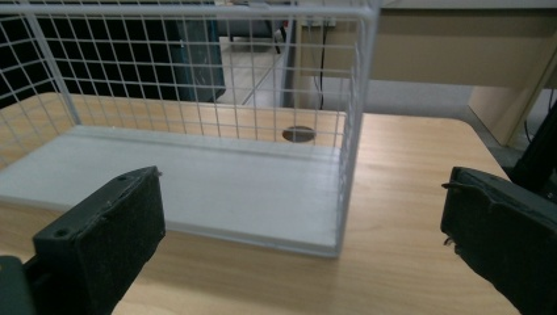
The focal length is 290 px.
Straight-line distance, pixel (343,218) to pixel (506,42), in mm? About 1586 millimetres, straight-line.
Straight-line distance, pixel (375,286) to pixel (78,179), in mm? About 330 millimetres, straight-line.
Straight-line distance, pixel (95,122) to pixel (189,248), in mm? About 339 millimetres, straight-line.
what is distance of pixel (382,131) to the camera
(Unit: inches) The depth is 16.3 inches.
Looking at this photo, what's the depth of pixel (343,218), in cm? Roughly 22.2 centimetres.
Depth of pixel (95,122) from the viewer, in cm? That's 47.0 centimetres.
